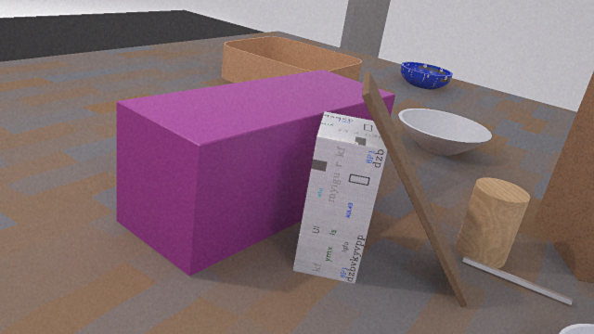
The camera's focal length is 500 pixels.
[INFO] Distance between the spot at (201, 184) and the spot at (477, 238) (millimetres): 226
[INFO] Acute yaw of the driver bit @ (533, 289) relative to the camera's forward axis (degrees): 64
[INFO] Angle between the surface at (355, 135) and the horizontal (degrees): 0
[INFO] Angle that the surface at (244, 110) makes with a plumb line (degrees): 90
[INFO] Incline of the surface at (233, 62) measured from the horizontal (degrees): 90
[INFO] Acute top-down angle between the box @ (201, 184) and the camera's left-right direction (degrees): 50
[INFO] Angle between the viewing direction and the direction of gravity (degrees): 66
